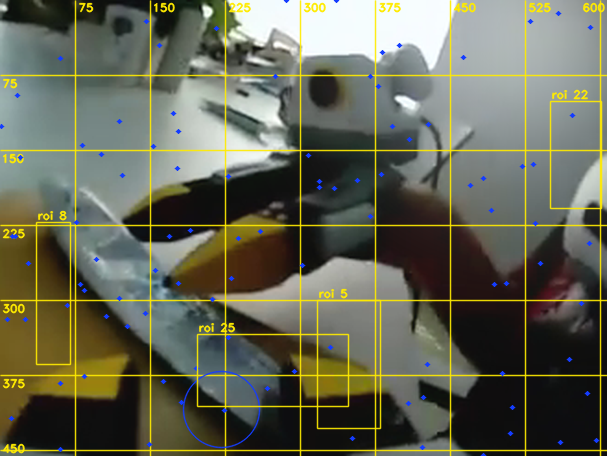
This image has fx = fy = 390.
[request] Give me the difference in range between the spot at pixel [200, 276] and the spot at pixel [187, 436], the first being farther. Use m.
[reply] 0.024 metres, approximately.
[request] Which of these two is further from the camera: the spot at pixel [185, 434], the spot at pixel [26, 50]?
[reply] The spot at pixel [26, 50], by depth.
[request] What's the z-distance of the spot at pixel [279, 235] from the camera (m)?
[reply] I'd estimate 0.147 metres.
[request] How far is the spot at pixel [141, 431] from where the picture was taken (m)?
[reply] Approximately 0.103 metres.
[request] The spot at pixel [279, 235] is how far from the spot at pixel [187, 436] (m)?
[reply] About 0.080 metres apart.
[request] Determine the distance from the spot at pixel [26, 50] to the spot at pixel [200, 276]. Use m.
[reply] Around 0.777 metres.
